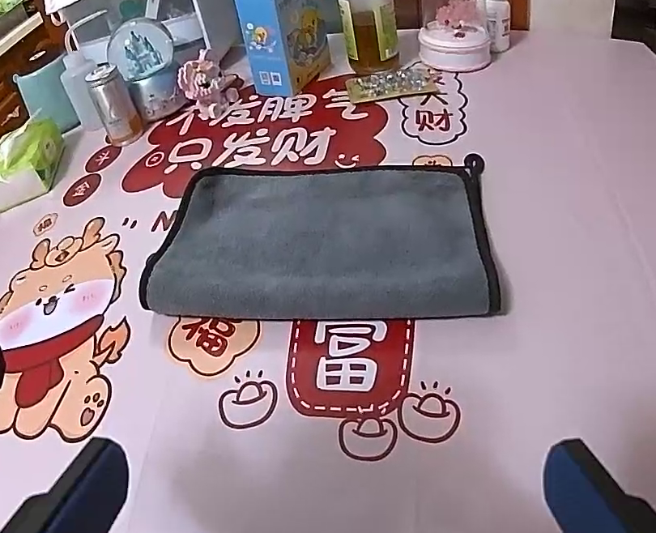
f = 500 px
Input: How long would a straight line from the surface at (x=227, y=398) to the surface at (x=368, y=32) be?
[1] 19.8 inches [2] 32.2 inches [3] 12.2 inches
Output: 1
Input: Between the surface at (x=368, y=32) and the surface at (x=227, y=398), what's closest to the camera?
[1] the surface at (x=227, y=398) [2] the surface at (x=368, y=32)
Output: 1
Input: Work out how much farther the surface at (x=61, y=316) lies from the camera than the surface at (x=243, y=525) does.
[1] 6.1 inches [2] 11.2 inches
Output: 1
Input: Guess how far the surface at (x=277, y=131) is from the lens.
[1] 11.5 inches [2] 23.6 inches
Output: 2
